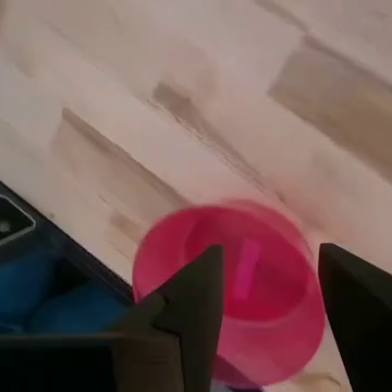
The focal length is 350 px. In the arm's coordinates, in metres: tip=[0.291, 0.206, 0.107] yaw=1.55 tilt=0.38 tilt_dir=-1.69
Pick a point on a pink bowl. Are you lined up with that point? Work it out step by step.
Pink bowl: pixel (253, 299)
Where the gripper would land: (334, 171)
Offset right in the image ≈ -0.048 m
Offset up in the image ≈ -0.097 m
Image right, in the arm's axes = (cos(yaw), sin(yaw)) = (cos(1.55), sin(1.55)) = (0.021, 1.000)
Image up, in the arm's axes = (-sin(yaw), cos(yaw)) = (-1.000, 0.021)
Move = offset right × image right + offset up × image up = -0.048 × (0.021, 1.000) + (-0.097) × (-1.000, 0.021) = (0.096, -0.050) m
Goal = tip + move = (0.291, 0.206) + (0.096, -0.050) = (0.387, 0.156) m
Distance to move = √(0.096² + (-0.050)²) = 0.108 m
Lined up (within 0.02 m)? 0.108 ≥ 0.02, so no
